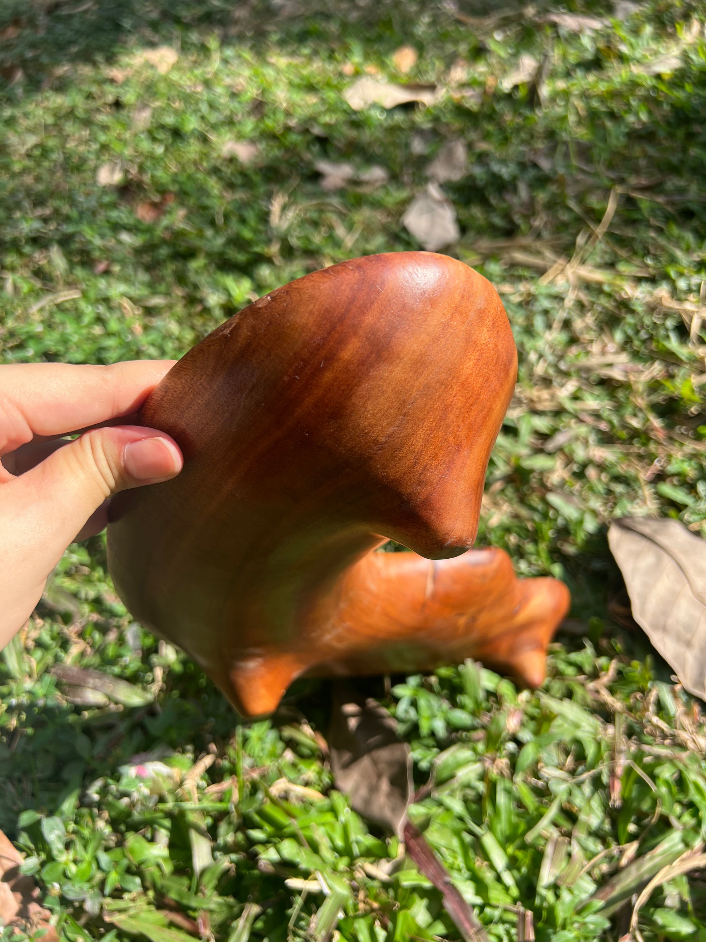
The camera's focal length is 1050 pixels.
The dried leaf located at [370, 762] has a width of 0.033 m.
